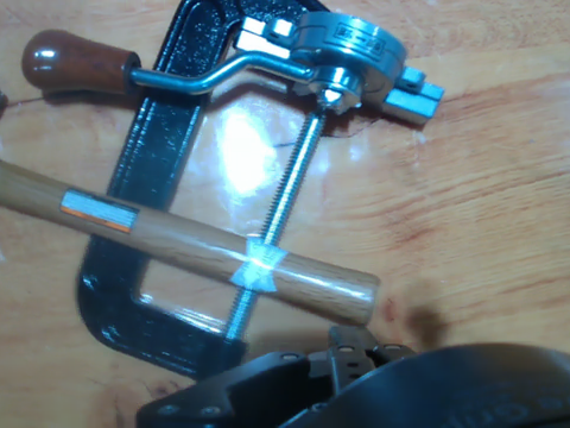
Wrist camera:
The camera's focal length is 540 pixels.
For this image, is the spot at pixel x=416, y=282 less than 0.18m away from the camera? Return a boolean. false
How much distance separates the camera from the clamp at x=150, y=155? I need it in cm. 39.5cm
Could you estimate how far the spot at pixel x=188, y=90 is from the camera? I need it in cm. 36.8cm
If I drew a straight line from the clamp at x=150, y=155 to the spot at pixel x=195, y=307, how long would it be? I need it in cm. 11.9cm
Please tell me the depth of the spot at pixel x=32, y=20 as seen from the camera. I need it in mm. 405mm
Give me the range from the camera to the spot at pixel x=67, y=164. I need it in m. 0.403m
